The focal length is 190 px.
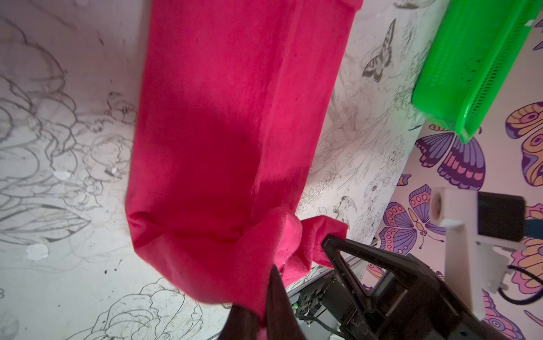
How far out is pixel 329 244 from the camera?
7.45 inches

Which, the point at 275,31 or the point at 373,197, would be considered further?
the point at 373,197

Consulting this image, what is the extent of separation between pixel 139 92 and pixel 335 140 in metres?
0.24

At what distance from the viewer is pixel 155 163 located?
0.14 meters

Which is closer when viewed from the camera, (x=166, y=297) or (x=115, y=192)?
(x=115, y=192)

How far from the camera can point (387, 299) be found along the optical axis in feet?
0.54

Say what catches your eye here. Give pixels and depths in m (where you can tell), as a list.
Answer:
- shirt (223, 133): 0.155 m
- green mesh basket (458, 73)

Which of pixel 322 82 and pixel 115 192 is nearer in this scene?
pixel 115 192

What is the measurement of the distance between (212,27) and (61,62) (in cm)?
8.6

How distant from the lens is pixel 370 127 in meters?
0.34

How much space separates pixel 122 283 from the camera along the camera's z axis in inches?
6.44

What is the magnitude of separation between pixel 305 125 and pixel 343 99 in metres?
0.09

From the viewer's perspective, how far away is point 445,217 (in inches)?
5.78

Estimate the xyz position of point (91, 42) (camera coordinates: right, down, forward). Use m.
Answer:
(-0.095, -0.064, 0.105)

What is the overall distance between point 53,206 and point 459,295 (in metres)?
0.29

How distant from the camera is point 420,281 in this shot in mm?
150

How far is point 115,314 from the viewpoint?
170 mm

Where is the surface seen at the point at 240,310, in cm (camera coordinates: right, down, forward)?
(-0.8, 4.6, 6.5)
